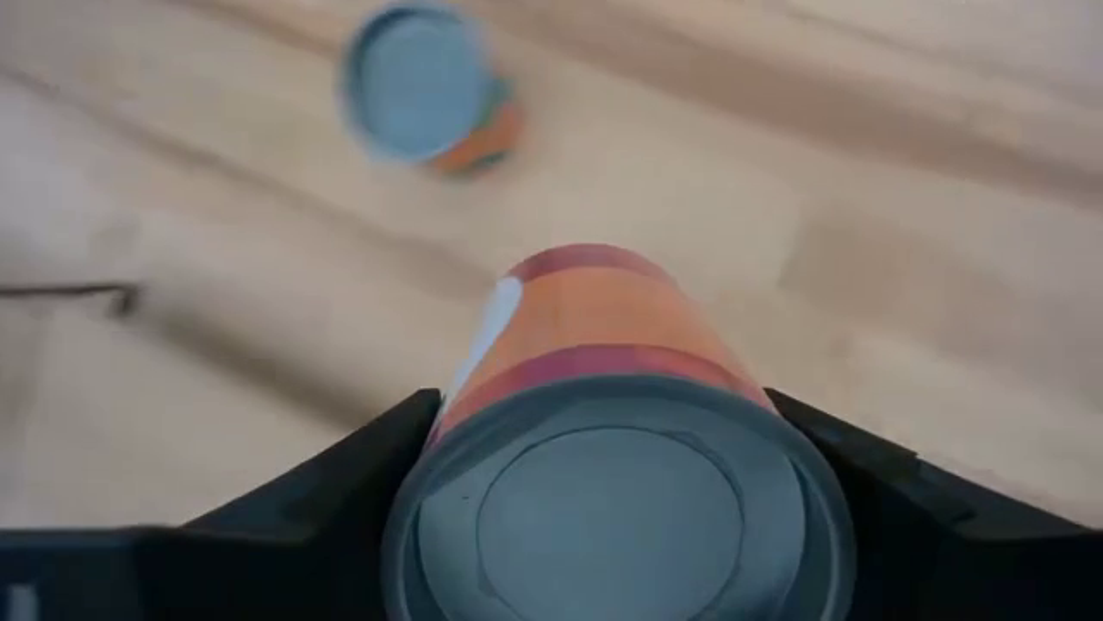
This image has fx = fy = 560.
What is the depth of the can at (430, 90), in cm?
23.9
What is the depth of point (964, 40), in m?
0.240
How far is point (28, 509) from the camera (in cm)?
37.2
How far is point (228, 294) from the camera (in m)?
0.326
